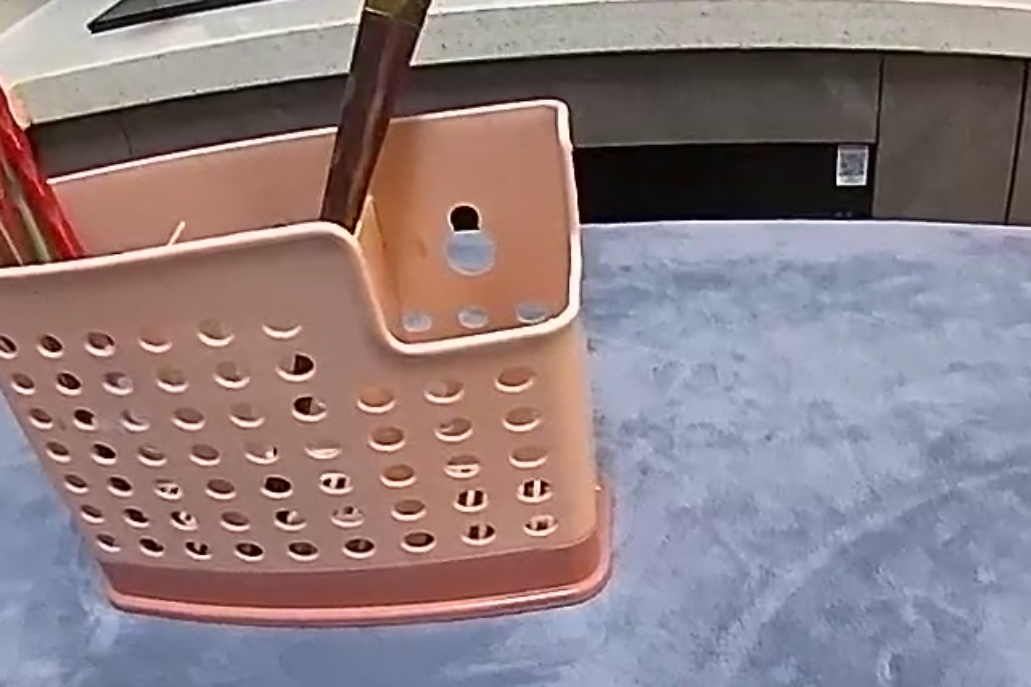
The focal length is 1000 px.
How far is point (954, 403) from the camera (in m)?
0.365
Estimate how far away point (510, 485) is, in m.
0.291
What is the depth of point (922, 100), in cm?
66.5
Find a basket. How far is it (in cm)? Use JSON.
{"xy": [274, 415], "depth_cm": 27.2}
